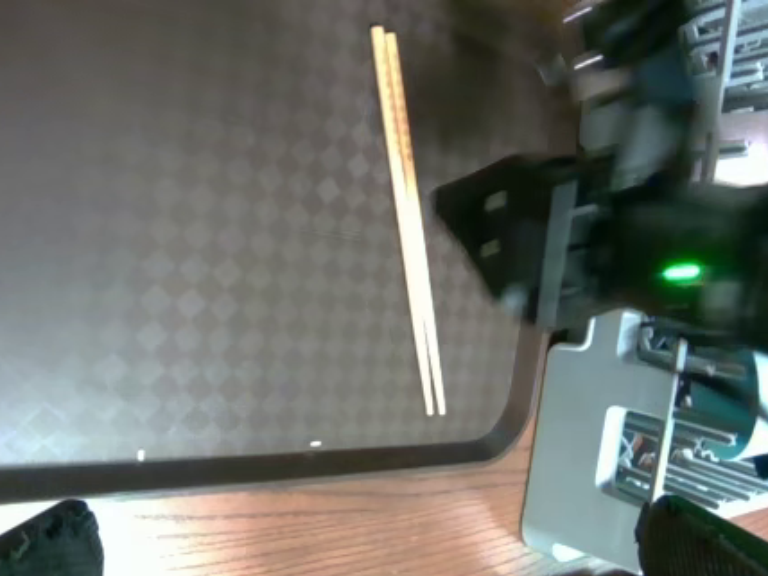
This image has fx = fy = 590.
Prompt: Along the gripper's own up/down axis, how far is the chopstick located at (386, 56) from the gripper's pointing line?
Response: up: 6.3 centimetres

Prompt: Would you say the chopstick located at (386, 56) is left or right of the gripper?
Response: right

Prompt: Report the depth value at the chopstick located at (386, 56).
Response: 34.0 centimetres

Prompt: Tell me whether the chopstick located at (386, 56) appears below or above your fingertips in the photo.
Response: above

